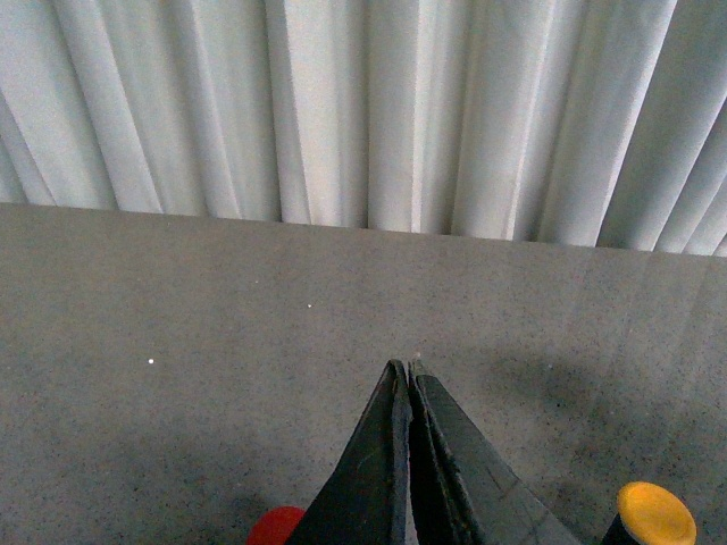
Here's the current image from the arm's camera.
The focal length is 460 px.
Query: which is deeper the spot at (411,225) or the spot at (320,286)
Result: The farther one is the spot at (411,225).
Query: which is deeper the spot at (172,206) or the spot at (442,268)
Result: The farther one is the spot at (172,206).
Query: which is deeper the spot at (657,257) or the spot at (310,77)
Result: The farther one is the spot at (657,257).
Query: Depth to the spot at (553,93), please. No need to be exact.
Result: I'd say 57 centimetres.
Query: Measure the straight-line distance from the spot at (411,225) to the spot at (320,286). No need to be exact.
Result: Best guess: 19 centimetres.
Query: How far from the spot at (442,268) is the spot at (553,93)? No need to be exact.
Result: My estimate is 26 centimetres.
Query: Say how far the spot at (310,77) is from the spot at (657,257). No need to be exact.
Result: Approximately 54 centimetres.
